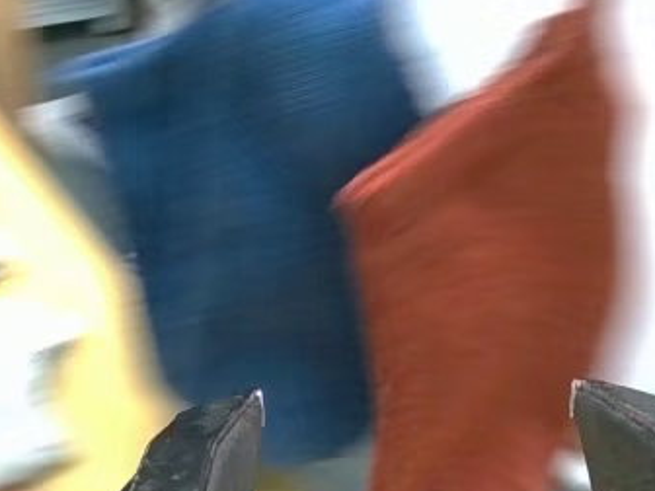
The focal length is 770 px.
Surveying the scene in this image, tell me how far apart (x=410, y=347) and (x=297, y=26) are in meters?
0.08

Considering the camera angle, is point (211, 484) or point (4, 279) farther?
point (4, 279)

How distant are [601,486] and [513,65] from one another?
0.09m

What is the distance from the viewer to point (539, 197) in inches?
6.04

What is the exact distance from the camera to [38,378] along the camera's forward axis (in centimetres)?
28.3

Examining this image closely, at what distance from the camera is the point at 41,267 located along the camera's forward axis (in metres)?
0.34

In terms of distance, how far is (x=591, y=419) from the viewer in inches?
3.67

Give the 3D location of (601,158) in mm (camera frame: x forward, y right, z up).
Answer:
(151, 54, 17)

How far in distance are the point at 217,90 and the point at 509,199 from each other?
8.1 cm

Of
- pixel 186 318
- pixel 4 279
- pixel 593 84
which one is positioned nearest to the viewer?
pixel 593 84

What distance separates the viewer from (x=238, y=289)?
218 mm

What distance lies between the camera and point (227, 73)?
191 mm

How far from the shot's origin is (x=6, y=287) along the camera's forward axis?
329mm

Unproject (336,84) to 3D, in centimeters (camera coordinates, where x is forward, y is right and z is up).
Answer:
(18.2, 0.2, 3.7)

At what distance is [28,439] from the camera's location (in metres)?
0.26

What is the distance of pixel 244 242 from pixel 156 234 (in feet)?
0.11

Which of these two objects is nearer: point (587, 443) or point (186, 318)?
point (587, 443)

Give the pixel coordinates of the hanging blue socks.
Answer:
(250, 178)
